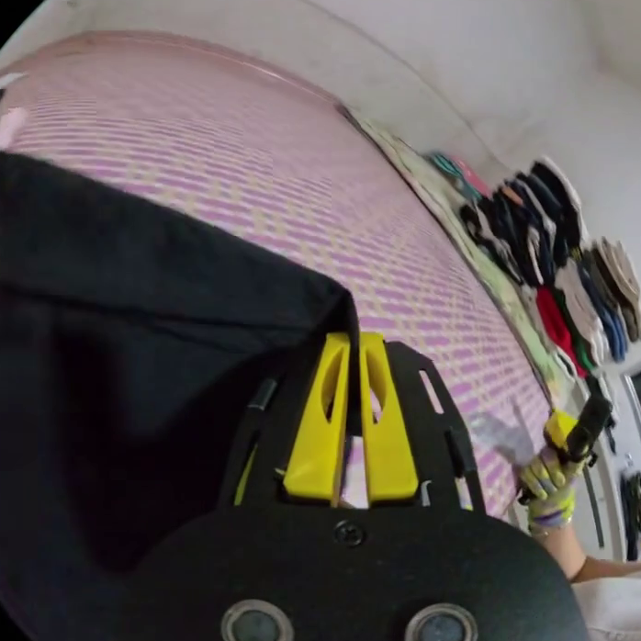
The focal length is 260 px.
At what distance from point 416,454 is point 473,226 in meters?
0.961

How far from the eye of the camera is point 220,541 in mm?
43

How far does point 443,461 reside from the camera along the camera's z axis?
60 millimetres

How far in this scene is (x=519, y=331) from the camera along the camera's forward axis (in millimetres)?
579

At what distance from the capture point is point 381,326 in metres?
0.312

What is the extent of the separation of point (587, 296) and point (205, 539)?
88.9 cm

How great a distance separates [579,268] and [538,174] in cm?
44.3

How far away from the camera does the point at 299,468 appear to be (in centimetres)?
6.4

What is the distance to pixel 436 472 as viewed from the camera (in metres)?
0.058

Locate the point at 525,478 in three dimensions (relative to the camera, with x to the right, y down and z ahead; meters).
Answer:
(0.290, 0.231, 0.251)

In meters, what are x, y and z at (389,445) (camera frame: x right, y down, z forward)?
(0.019, 0.036, 0.067)

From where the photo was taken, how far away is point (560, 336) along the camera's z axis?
1.744 feet

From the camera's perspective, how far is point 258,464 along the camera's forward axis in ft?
0.216

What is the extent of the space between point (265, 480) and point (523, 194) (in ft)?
3.593

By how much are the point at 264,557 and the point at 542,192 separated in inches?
43.69

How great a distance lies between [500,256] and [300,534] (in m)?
1.002

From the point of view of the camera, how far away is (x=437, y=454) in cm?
6.2

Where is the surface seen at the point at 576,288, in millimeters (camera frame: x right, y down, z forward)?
(746, -108, 516)
